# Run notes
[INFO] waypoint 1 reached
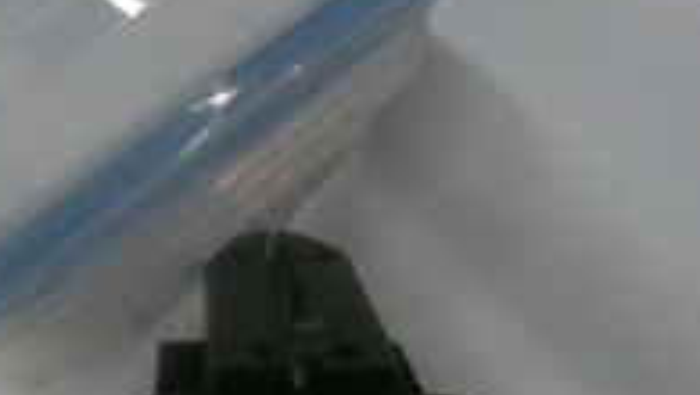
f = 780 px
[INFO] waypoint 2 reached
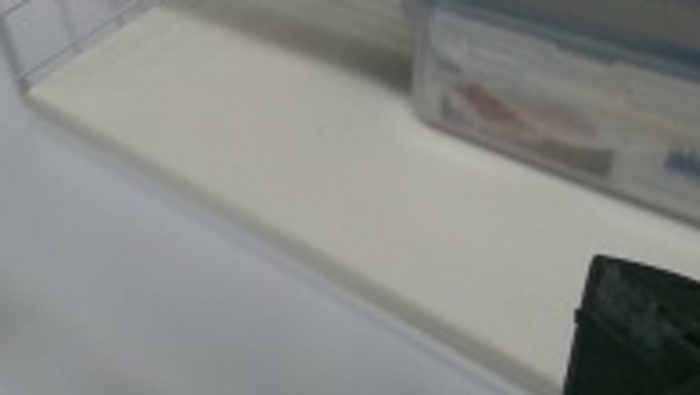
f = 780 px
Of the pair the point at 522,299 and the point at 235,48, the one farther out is the point at 235,48.
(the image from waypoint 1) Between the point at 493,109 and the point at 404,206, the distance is 2.7 centimetres.
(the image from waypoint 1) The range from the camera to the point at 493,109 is 15.1 centimetres.
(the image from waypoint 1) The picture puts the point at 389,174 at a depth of 14.2 centimetres.
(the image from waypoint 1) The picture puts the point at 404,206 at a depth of 13.9 centimetres.
